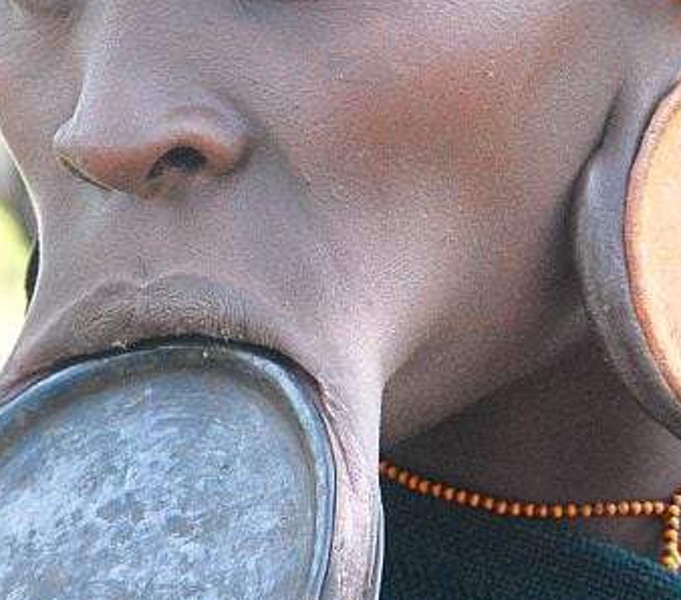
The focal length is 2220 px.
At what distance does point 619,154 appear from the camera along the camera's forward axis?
1.74 metres

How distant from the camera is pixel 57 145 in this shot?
64.8 inches

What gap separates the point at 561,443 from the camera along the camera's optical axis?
1999 millimetres

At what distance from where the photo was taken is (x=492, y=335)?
5.78 ft

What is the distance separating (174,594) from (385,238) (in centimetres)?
31

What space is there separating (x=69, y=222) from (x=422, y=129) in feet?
0.91

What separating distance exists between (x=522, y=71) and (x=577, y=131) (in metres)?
0.08

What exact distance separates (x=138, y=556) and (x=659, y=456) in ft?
2.11

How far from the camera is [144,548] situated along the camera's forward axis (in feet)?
5.15

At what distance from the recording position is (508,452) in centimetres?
200

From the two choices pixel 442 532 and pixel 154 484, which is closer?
pixel 154 484

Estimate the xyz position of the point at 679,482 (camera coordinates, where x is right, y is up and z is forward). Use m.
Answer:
(0.31, -0.17, 2.06)

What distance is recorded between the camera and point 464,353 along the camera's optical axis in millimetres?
1760

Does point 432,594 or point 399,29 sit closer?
point 399,29

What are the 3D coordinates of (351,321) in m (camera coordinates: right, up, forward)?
(0.01, -0.02, 1.60)

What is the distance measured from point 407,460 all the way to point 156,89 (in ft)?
1.77

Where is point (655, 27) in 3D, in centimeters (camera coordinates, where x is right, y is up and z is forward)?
(25, 22, 177)

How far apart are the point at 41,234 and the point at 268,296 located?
0.85 ft

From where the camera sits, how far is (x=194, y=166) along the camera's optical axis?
1.62 meters

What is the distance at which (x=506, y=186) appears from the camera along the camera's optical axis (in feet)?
5.61
